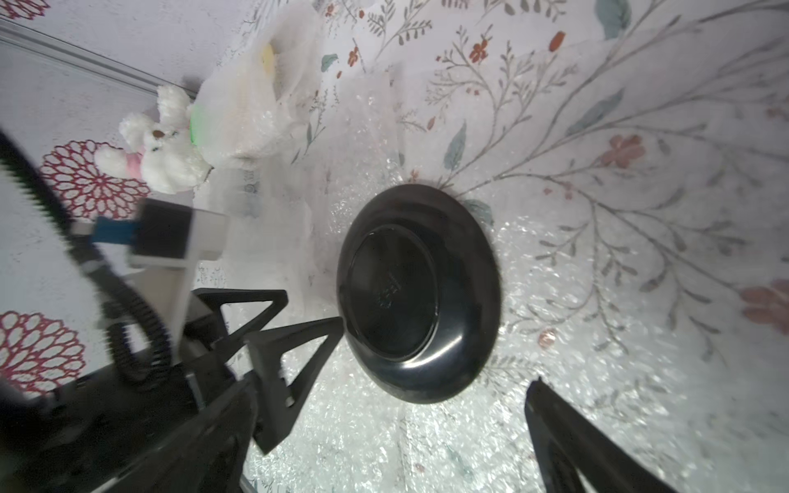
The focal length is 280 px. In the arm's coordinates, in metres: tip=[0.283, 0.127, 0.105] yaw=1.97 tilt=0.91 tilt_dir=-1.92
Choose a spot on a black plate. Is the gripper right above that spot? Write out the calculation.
Black plate: at (417, 272)
Where the gripper would land: (502, 347)
Gap right in the image ≈ -0.049 m
Gap up in the image ≈ 0.041 m
Image right, in the arm's axes = (cos(yaw), sin(yaw)) = (cos(1.97), sin(1.97)) = (-0.389, 0.921)
Image up, in the arm's axes = (-sin(yaw), cos(yaw)) = (-0.921, -0.389)
Move = gap right * image right + gap up * image up = -0.049 * (-0.389, 0.921) + 0.041 * (-0.921, -0.389) = (-0.019, -0.061) m
Target = tip + move = (0.283, 0.127) + (-0.019, -0.061) = (0.264, 0.066) m
Length of the move = sqrt((-0.019)^2 + (-0.061)^2) = 0.064 m
Lined up (within 0.02 m)? 0.064 >= 0.02, so no
